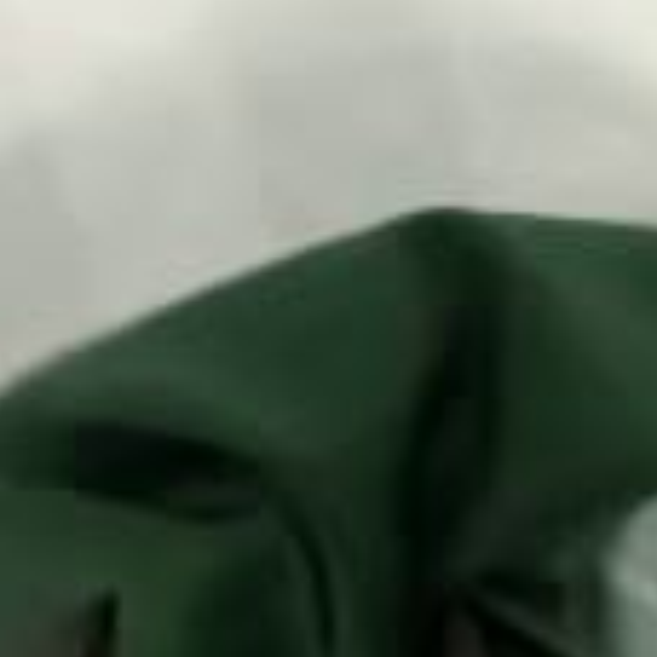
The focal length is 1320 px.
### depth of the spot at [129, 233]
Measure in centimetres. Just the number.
27.2

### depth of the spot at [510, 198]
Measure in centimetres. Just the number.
24.6

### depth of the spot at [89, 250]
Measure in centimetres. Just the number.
27.6

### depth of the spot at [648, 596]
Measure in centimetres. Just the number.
25.3

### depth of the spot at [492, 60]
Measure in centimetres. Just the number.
24.0

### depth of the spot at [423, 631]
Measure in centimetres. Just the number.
25.5

